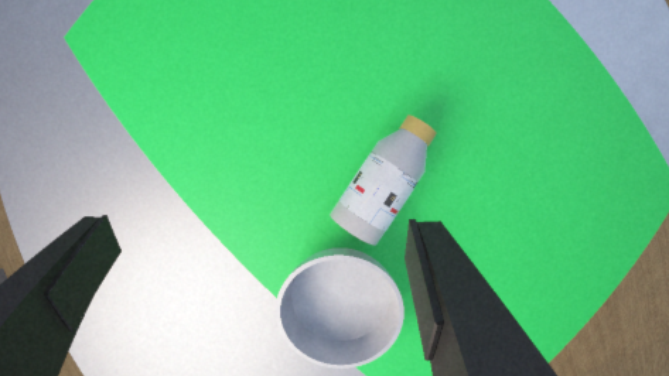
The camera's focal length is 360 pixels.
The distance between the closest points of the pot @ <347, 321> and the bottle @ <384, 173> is 1.3cm.
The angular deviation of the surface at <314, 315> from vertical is 90 degrees.
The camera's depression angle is 85 degrees.
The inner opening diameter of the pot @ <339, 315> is 10.4cm.
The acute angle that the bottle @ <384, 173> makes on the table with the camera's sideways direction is 57 degrees.
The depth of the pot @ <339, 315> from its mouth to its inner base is 4.1cm.
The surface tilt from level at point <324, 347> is 82 degrees.
